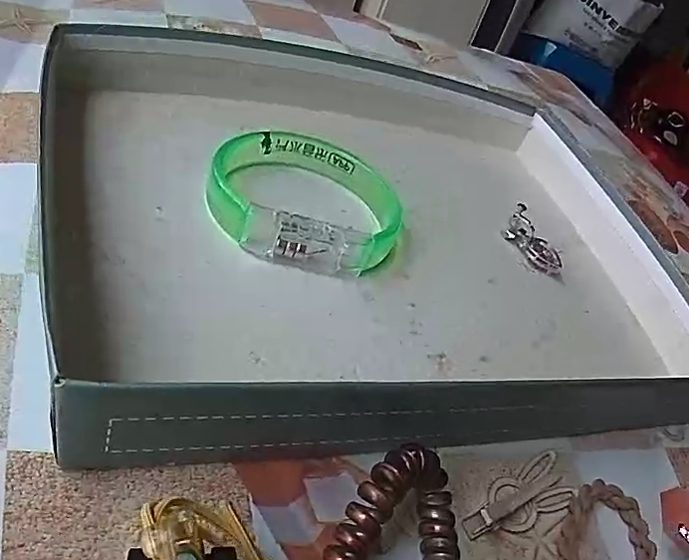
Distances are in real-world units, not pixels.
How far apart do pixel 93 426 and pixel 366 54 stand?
38.2cm

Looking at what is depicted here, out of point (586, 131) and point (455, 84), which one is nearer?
point (455, 84)

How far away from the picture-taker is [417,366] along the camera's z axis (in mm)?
208

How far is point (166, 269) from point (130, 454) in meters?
0.08

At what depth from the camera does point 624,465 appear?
22.3 cm

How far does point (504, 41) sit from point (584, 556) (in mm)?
1577

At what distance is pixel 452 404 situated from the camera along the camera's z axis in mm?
164

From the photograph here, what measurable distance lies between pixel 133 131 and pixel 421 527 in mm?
199

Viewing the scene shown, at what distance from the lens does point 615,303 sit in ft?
1.01

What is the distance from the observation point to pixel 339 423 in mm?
154

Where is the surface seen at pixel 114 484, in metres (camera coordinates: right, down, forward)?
(-0.057, 0.051, 0.139)

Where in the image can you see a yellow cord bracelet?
(188,525)

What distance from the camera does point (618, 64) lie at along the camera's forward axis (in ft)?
5.41

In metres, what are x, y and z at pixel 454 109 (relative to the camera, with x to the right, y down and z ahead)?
(0.070, -0.104, 0.360)

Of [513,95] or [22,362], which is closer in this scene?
[22,362]

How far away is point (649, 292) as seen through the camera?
30.6cm

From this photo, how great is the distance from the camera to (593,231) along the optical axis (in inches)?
13.53

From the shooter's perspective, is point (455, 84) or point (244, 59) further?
point (455, 84)
